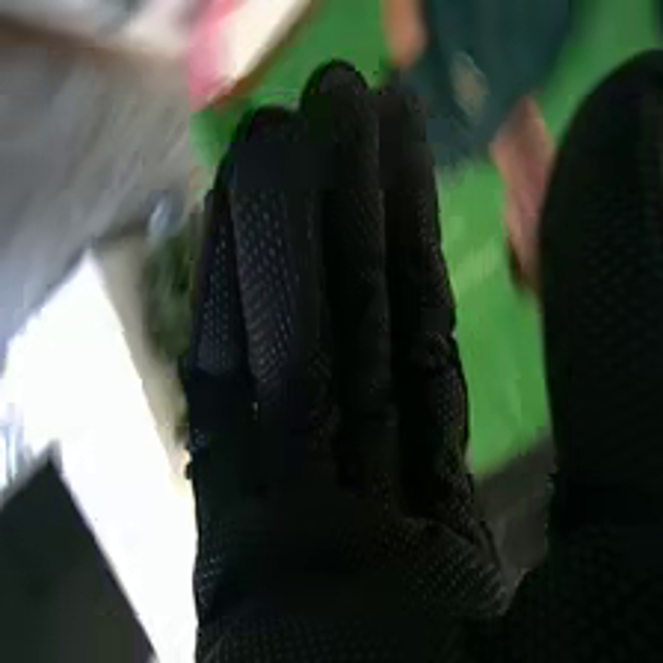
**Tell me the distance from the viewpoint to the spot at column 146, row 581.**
Around 2.49 metres

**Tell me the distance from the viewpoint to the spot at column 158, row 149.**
Around 1.89 metres

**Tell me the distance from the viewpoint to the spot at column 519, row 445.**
Around 1.42 metres

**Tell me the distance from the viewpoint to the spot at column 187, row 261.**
Around 2.37 metres

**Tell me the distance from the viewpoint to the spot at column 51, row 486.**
Around 0.65 metres

